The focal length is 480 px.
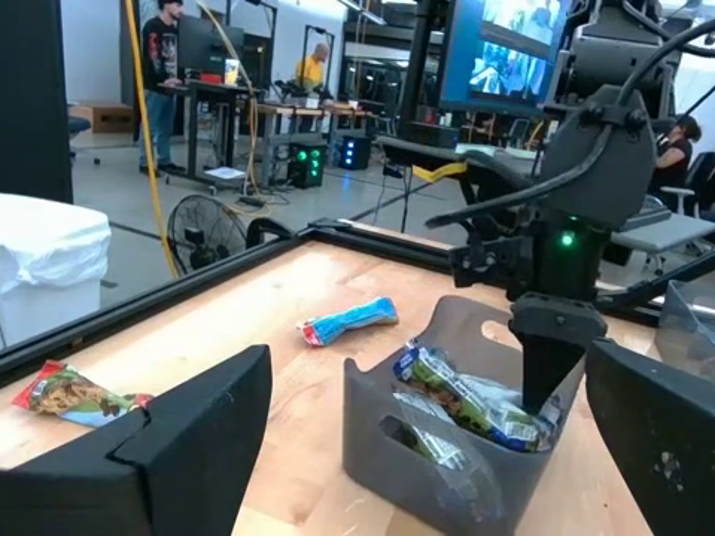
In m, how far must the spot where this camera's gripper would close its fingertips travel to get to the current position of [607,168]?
0.22

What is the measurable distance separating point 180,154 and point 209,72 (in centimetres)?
106.7

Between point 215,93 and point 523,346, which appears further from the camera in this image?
point 215,93

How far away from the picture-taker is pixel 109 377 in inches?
15.70

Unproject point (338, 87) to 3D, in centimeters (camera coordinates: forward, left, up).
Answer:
(525.1, 19.5, 195.7)

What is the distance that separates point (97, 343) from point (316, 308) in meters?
0.23

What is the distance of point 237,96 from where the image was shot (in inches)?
169.33

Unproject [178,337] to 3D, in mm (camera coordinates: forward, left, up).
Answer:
(474, 173, -67)

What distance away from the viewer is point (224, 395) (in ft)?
0.27

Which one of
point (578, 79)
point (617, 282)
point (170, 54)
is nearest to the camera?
point (578, 79)

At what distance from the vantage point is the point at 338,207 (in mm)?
4595

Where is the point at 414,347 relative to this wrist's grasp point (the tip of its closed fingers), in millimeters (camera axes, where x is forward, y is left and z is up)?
(278, -31, -44)

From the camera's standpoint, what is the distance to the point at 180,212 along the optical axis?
2.10m

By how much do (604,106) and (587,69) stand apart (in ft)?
0.25

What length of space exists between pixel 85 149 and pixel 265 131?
1.95 meters

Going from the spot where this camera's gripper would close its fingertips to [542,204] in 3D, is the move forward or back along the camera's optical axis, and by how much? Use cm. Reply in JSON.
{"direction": "forward", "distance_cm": 17.8}

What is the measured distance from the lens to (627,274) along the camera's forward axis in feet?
3.08

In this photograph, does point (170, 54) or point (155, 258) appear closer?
point (155, 258)

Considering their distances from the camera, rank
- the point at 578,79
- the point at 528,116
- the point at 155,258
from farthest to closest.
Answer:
the point at 155,258
the point at 528,116
the point at 578,79

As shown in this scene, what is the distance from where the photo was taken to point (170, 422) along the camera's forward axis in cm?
7.1

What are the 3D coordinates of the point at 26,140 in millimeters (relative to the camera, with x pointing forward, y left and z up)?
(1894, 1262, 486)

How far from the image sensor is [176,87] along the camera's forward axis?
4111 mm

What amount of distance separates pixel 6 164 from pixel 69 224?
26.32 inches

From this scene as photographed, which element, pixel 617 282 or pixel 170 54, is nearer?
pixel 617 282

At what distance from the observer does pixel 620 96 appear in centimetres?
26.7

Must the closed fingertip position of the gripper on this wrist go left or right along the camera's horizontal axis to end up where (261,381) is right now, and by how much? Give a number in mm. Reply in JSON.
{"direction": "left", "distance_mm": 35}

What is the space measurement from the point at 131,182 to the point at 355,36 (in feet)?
9.11
